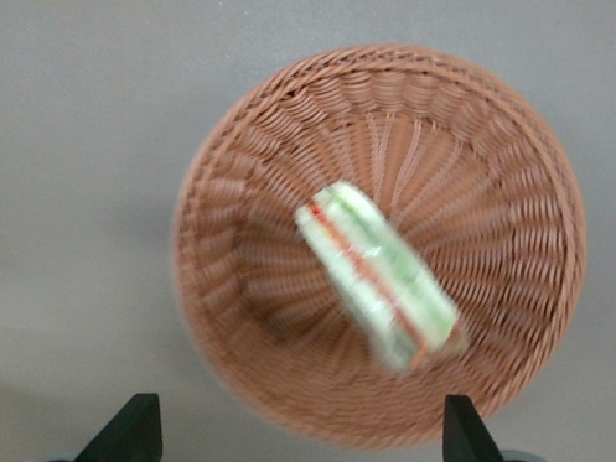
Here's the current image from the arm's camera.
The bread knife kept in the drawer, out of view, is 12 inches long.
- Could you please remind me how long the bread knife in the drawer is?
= 12 inches.
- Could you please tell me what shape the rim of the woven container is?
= Round, roughly circular.
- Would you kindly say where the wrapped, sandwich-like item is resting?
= In the woven basket.
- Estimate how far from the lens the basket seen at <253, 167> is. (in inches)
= 14.5
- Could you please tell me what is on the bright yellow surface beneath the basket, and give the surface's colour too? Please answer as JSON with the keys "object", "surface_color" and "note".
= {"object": "basket", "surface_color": "grey", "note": "The surface beneath the basket is grey, not bright yellow."}
